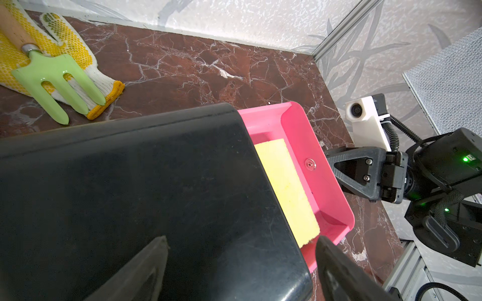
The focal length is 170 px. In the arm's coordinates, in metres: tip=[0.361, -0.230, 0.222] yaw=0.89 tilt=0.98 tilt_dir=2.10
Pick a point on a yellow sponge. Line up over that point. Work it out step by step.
Yellow sponge: at (287, 188)
Spot straight below the gripper: (222, 242)
Error right in the picture ≈ 0.112 m
Error up in the picture ≈ 0.056 m
Picture right, in the arm's axes = (cos(yaw), sin(yaw)) = (cos(0.89), sin(0.89)) = (0.629, 0.777)
Picture up, in the arm's axes = (-sin(yaw), cos(yaw)) = (-0.777, 0.629)
Move = error right × picture right + error up × picture up = 0.112 × (0.629, 0.777) + 0.056 × (-0.777, 0.629) = (0.027, 0.122) m
Goal = tip + move = (0.361, -0.230) + (0.027, 0.122) = (0.388, -0.108) m
Distance to move = √(0.027² + 0.122²) = 0.125 m
Lined up already (within 0.02 m)? 0.125 ≥ 0.02, so no
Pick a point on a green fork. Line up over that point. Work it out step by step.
Green fork: at (52, 72)
Spot straight below the gripper: (222, 242)
Error right in the picture ≈ -0.206 m
Error up in the picture ≈ 0.205 m
Picture right, in the arm's axes = (cos(yaw), sin(yaw)) = (cos(0.89), sin(0.89)) = (0.629, 0.777)
Picture up, in the arm's axes = (-sin(yaw), cos(yaw)) = (-0.777, 0.629)
Move = error right × picture right + error up × picture up = -0.206 × (0.629, 0.777) + 0.205 × (-0.777, 0.629) = (-0.289, -0.031) m
Goal = tip + move = (0.361, -0.230) + (-0.289, -0.031) = (0.072, -0.261) m
Distance to move = √((-0.289)² + (-0.031)²) = 0.291 m
Lined up already (within 0.02 m)? 0.291 ≥ 0.02, so no
